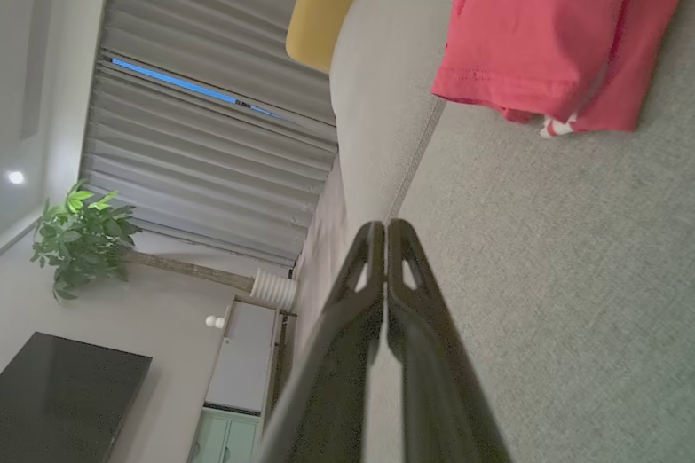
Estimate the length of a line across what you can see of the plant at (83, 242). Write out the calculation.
Physical size ~ 71.3 cm
Endpoints: (70, 299), (93, 202)
Size in pixels = sqrt((93 - 70)**2 + (299 - 202)**2) = 100 px
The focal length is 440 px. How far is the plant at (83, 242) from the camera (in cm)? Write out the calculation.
Depth = focal length * physical size / size in pixels = 440 * 71.3 / 100 = 313.7 cm
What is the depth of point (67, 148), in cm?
357.8
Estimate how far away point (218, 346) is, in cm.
274.6
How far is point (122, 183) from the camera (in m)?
3.823
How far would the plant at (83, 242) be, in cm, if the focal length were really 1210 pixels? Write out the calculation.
Depth = focal length * physical size / size in pixels = 1210 * 71.3 / 100 = 862.7 cm
